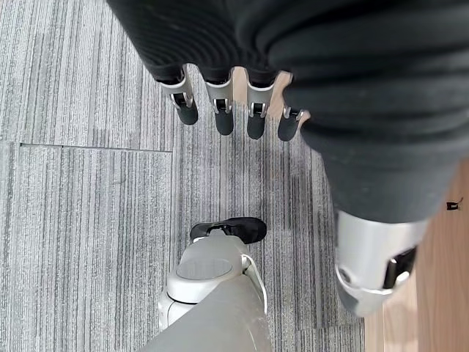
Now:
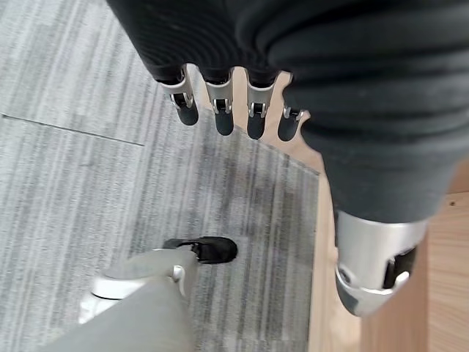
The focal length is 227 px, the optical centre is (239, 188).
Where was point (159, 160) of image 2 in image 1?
[190, 164]
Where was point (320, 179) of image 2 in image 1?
hidden
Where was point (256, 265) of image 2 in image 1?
[304, 257]
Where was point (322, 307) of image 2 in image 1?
hidden
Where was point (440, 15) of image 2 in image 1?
on the gripper
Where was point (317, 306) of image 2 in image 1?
hidden
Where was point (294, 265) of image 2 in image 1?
hidden
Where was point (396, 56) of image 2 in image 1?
on the gripper
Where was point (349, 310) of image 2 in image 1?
on the gripper
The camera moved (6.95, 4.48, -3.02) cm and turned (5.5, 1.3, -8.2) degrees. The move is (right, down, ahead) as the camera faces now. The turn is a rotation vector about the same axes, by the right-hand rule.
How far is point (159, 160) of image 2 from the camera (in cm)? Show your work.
Match in image 1: (190, 164)
Lens distortion: small
Corrected for the turn = (190, 164) rotated by (-5.5, -1.3, 8.2) degrees = (187, 179)
Disparity in x = 187 - 159 = 28 px
Pixels from centre = 187 - 239 = -52 px
Depth = (focal length * move right - pixels from centre * move ahead) / disparity = (227 * 6.95 - (-52) * (-3.02)) / 28 = (1577.65 - 157.04) / 28 = 1420.61 / 28 = 50.7 cm
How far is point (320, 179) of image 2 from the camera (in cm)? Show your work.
Match in image 1: hidden, so can't triangulate
Depth ~ 61.8 cm
